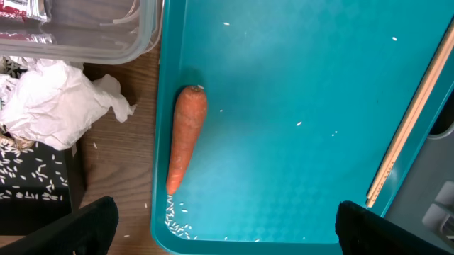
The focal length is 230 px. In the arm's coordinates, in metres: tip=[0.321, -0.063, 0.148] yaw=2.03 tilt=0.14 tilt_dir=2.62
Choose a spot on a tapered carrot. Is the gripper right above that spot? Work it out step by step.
Tapered carrot: at (191, 106)
Spot straight below the gripper: (209, 105)
Offset right in the picture ≈ -0.017 m
Offset up in the picture ≈ 0.007 m
Picture right, in the arm's axes = (cos(yaw), sin(yaw)) = (cos(2.03), sin(2.03)) = (-0.443, 0.896)
Picture up, in the arm's axes = (-sin(yaw), cos(yaw)) = (-0.896, -0.443)
Move = offset right · picture right + offset up · picture up = -0.017 · (-0.443, 0.896) + 0.007 · (-0.896, -0.443) = (0.001, -0.018) m
Goal = tip + move = (0.321, -0.063) + (0.001, -0.018) = (0.322, -0.081) m
Distance to move = √(0.001² + (-0.018)²) = 0.018 m
Lined up (within 0.02 m)? 0.018 < 0.02, so yes
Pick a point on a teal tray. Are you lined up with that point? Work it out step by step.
Teal tray: at (308, 66)
Spot straight below the gripper: (209, 105)
Offset right in the picture ≈ 0.100 m
Offset up in the picture ≈ 0.039 m
Picture right, in the arm's axes = (cos(yaw), sin(yaw)) = (cos(2.03), sin(2.03)) = (-0.443, 0.896)
Picture up, in the arm's axes = (-sin(yaw), cos(yaw)) = (-0.896, -0.443)
Move = offset right · picture right + offset up · picture up = 0.100 · (-0.443, 0.896) + 0.039 · (-0.896, -0.443) = (-0.079, 0.072) m
Goal = tip + move = (0.321, -0.063) + (-0.079, 0.072) = (0.242, 0.009) m
Distance to move = √((-0.079)² + 0.072²) = 0.107 m
Lined up (within 0.02 m)? 0.107 ≥ 0.02, so no
